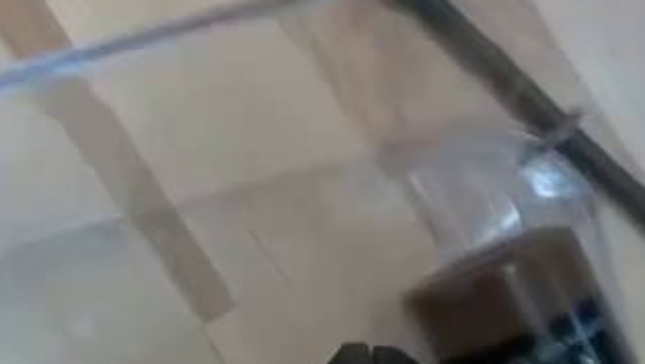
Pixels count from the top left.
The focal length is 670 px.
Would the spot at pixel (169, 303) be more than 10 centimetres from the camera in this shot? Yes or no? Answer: yes
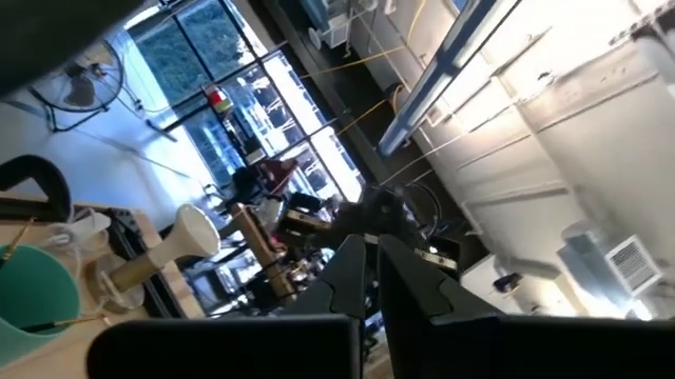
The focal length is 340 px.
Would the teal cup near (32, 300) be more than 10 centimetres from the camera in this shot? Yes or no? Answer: yes
